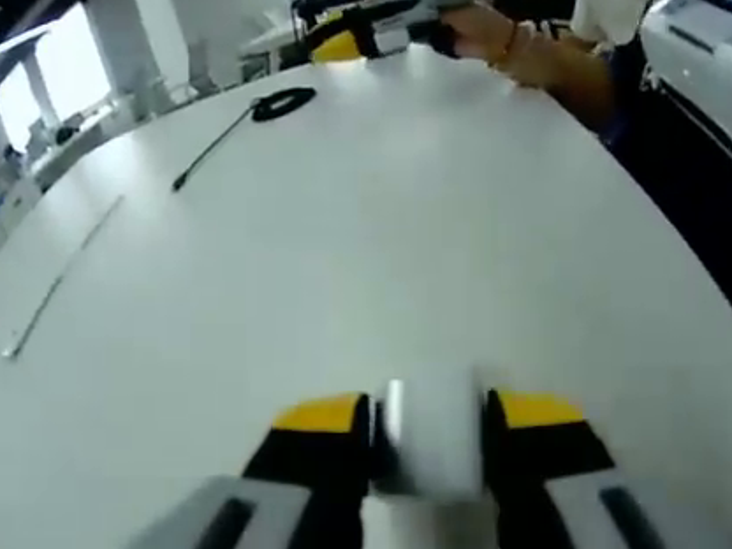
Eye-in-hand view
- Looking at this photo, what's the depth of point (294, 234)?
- 25.9 centimeters
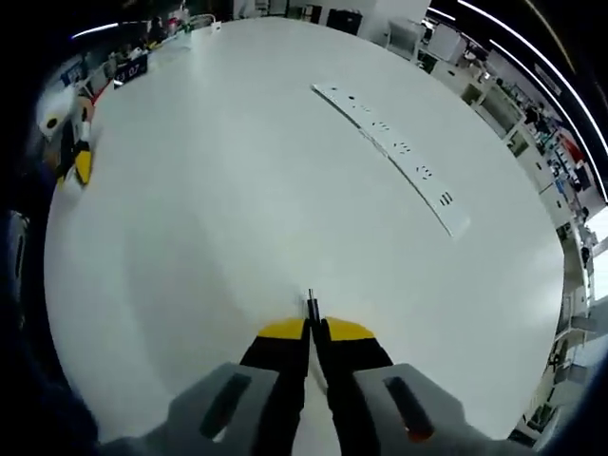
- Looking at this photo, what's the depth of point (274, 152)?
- 19.2 centimeters
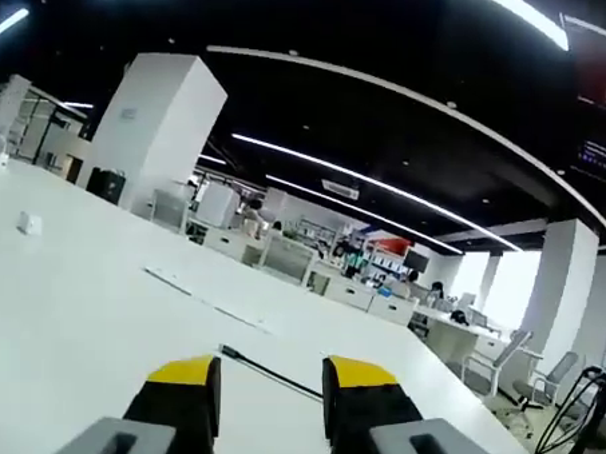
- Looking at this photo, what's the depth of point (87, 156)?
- 274.5 centimeters
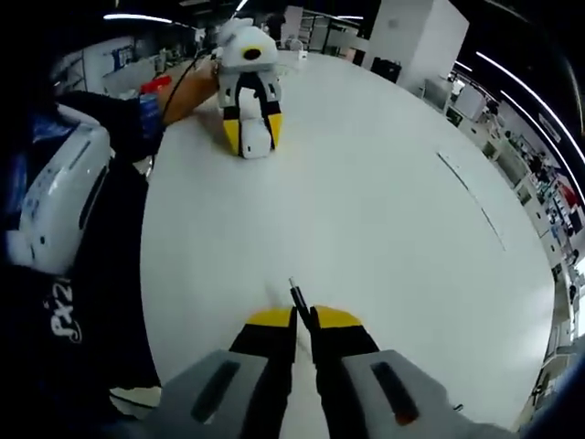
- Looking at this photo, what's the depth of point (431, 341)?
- 13.7 centimeters
